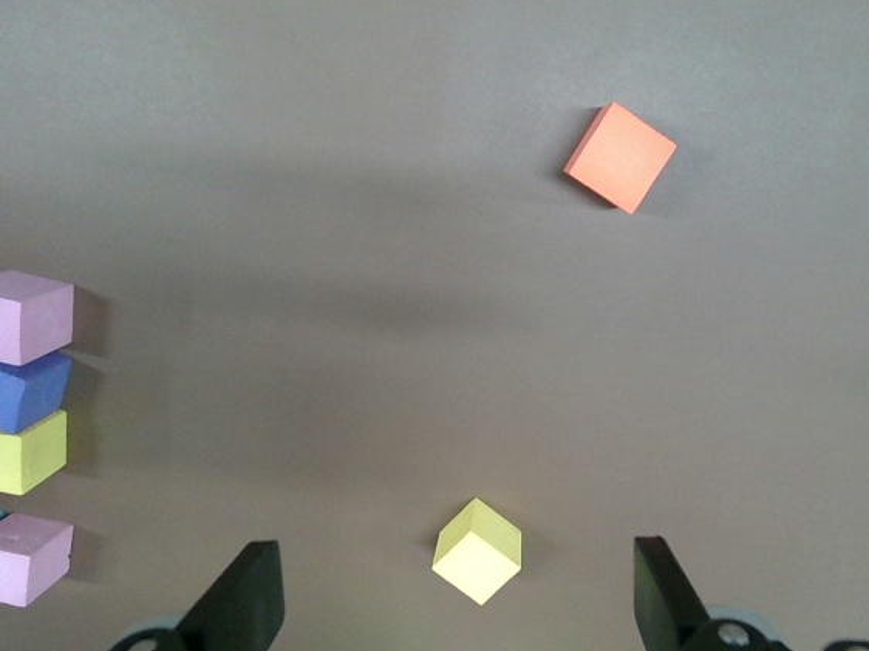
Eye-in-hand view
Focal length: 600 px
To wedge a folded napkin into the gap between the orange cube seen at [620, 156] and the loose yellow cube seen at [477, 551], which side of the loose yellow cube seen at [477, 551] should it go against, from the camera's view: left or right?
right
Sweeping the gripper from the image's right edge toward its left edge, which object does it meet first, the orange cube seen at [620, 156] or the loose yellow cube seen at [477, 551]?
the orange cube
